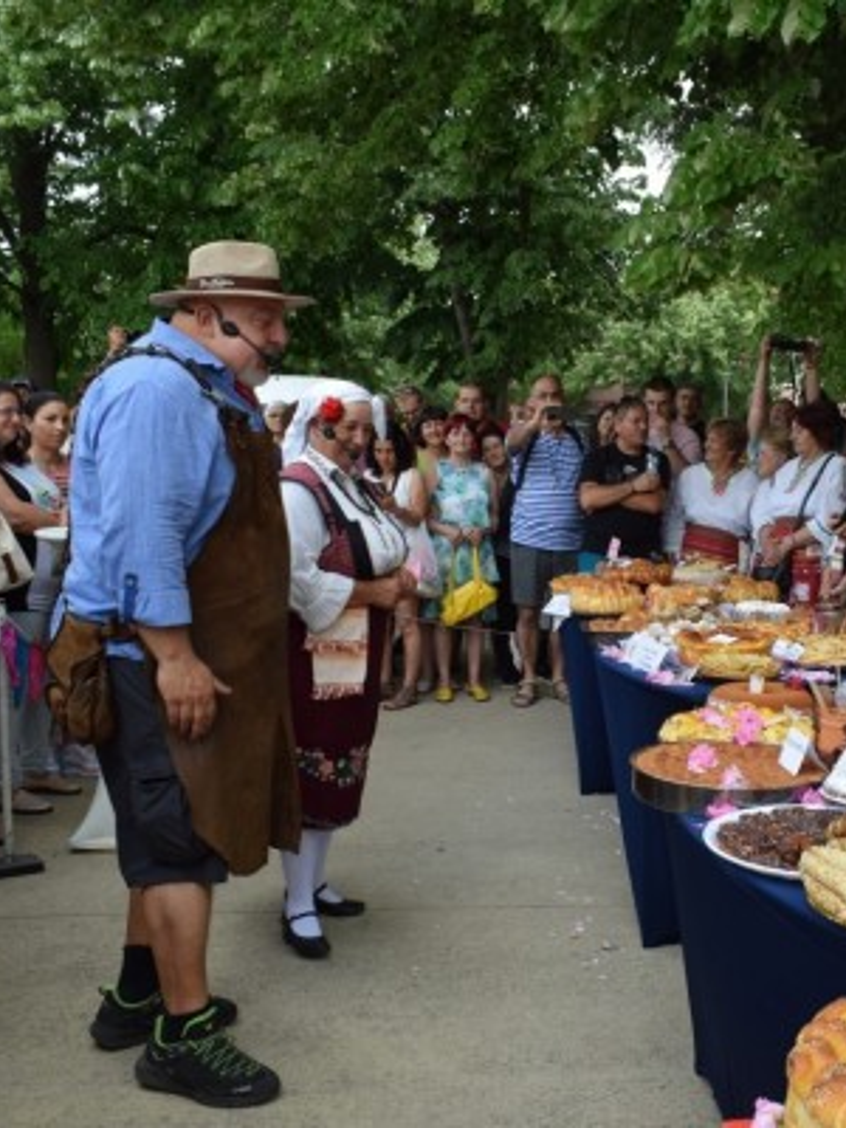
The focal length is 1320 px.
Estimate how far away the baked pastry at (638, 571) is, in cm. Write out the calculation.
Endpoints: (595, 569), (672, 576)
Actual span ≈ 39.3 cm
Apparent span = √((672 − 595)² + (576 − 569)²) = 77 px
Depth = focal length × actual span / apparent span = 1320 × 39.3 / 77 = 673.7 cm
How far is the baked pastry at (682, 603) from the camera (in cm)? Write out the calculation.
Endpoints: (644, 605), (712, 601)
Actual span ≈ 29.8 cm
Apparent span = √((712 − 644)² + (605 − 601)²) = 68 px
Depth = focal length × actual span / apparent span = 1320 × 29.8 / 68 = 578.5 cm
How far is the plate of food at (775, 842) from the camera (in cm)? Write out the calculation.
Endpoints: (701, 837), (845, 812)
Actual span ≈ 29.5 cm
Apparent span = √((845 − 701)² + (837 − 812)²) = 146 px
Depth = focal length × actual span / apparent span = 1320 × 29.5 / 146 = 266.7 cm
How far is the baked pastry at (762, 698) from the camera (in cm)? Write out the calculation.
Endpoints: (708, 693), (816, 702)
Actual span ≈ 31.3 cm
Apparent span = √((816 − 708)² + (702 − 693)²) = 108 px
Depth = focal length × actual span / apparent span = 1320 × 31.3 / 108 = 382.6 cm
